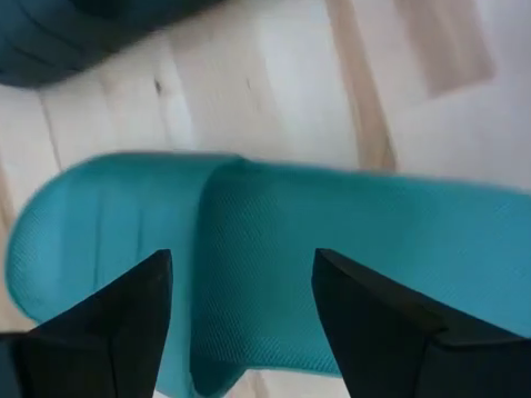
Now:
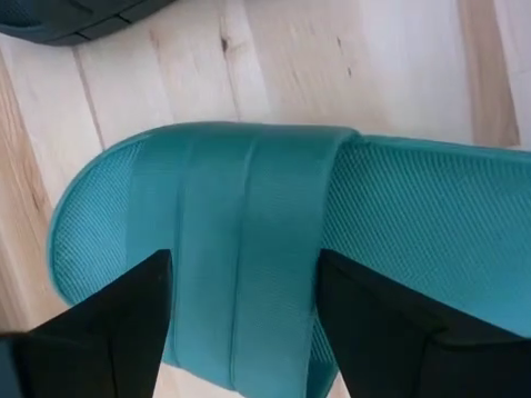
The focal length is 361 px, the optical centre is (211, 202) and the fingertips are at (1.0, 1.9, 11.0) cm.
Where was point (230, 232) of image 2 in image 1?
[135, 244]
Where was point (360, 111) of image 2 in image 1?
[267, 141]
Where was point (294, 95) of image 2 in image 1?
[214, 127]
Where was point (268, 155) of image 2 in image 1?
[162, 177]
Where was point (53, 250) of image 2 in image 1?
[10, 264]
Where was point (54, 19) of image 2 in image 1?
[15, 68]
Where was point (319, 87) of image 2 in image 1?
[234, 121]
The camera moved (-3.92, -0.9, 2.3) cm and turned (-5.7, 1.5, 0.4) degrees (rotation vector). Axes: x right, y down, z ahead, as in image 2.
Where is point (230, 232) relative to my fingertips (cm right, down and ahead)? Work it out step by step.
Match in image 1: (135, 244)
Lens distortion: small
Without the rotation = (135, 244) rotated by (5.7, -1.5, -0.4) degrees = (126, 209)
Parallax in x = 126 − 230 = -104 px
Pixels from centre = 126 − 211 = -85 px
Depth = (focal length × move right − pixels from centre × move ahead) / parallax = (361 × (-3.92) − (-85) × 2.3) / (-104) = (-1415.12 − (-195.5)) / (-104) = -1219.62 / (-104) = 11.7 cm
Right of the camera = (x − centre x) × depth / focal length = (230 − 211) × 11.7 / 361 = 0.6 cm
Down from the camera = (y − centre y) × depth / focal length = (232 − 202) × 11.7 / 361 = 1.0 cm
From the fingertips = (right, down, depth) − fingertips = (0.6, 1.0, 11.7) − (1.0, 1.9, 11.0) = (-0.4, -0.9, 0.7) cm
Between the fingers? maybe
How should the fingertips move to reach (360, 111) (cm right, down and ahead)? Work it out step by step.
Match in image 1: (267, 141)
Lens distortion: small
Without the rotation = (267, 141) rotated by (5.7, -1.5, -0.4) degrees = (258, 103)
Parallax in x = 258 − 360 = -102 px
Pixels from centre = 258 − 211 = 47 px
Depth = (focal length × move right − pixels from centre × move ahead) / parallax = (361 × (-3.92) − 47 × 2.3) / (-102) = (-1415.12 − 108.1) / (-102) = -1523.22 / (-102) = 14.9 cm
Right of the camera = (x − centre x) × depth / focal length = (360 − 211) × 14.9 / 361 = 6.1 cm
Down from the camera = (y − centre y) × depth / focal length = (111 − 202) × 14.9 / 361 = -3.8 cm
From the fingertips = (right, down, depth) − fingertips = (6.1, -3.8, 14.9) − (1.0, 1.9, 11.0) = (5.1, -5.7, 3.9) cm
Between the fingers? no
